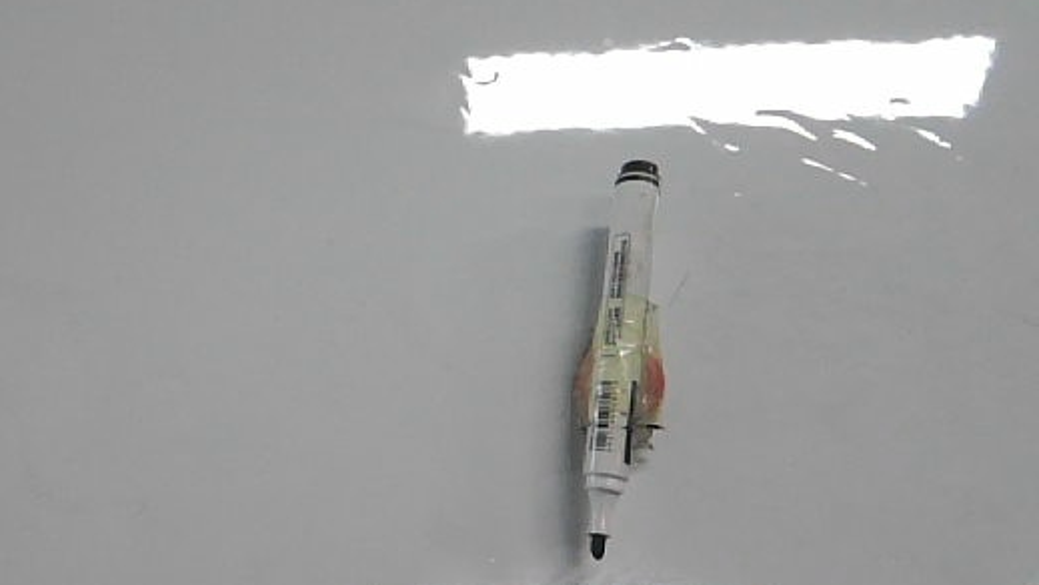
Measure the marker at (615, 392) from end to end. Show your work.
True span ≈ 13.6 cm
Endpoints: (598, 558), (641, 161)
Span in the image = sqrt((641 - 598)^2 + (558 - 161)^2) = 399 px
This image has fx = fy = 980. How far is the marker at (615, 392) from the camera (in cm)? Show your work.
Depth = focal length * true span / span in the image = 980 * 13.6 / 399 = 33.4 cm
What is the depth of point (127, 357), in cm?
34.8
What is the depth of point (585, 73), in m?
0.385
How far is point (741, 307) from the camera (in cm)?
35.8
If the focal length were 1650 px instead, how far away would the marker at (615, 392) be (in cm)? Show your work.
Depth = focal length * true span / span in the image = 1650 * 13.6 / 399 = 56.2 cm
